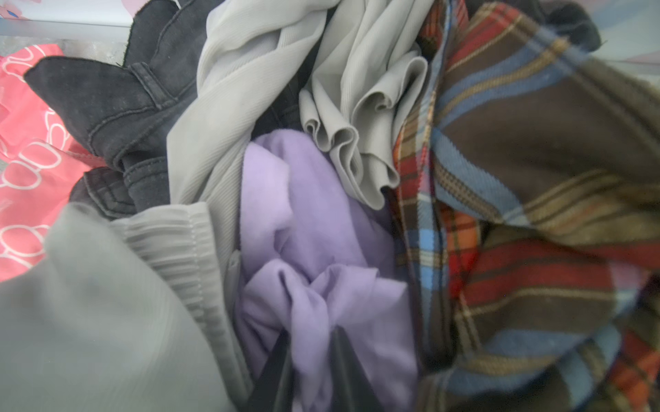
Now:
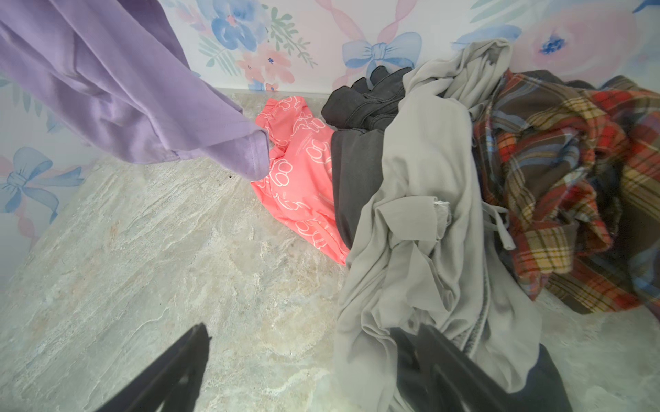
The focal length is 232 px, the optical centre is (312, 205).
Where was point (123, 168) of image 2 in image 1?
out of view
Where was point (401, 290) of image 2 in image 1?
out of view
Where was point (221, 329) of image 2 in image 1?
out of view
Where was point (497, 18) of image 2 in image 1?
out of view
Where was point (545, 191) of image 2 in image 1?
out of view
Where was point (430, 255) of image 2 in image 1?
out of view
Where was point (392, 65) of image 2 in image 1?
out of view
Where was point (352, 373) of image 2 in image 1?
out of view
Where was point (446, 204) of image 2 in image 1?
out of view
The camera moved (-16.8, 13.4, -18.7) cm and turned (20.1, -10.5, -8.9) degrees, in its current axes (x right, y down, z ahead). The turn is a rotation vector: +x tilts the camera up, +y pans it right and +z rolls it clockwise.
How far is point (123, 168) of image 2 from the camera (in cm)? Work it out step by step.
Same point in image 1: out of view, so can't triangulate
Depth by eye ~ 56.7 cm
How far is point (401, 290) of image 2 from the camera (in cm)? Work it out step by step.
Same point in image 1: out of view, so can't triangulate
Depth by eye ~ 23.5 cm
